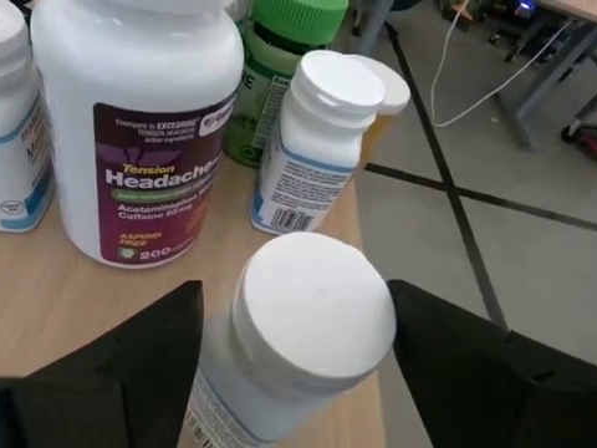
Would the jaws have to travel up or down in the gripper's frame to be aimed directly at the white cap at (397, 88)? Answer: To aim directly at the white cap at (397, 88), the end effector must shift, in its own frame, up.
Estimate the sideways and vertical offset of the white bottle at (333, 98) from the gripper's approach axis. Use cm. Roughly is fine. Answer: Move the gripper 2 cm right and 5 cm up.
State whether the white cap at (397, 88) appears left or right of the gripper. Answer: Right.
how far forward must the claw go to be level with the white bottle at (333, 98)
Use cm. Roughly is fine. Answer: Looks like 7 cm.
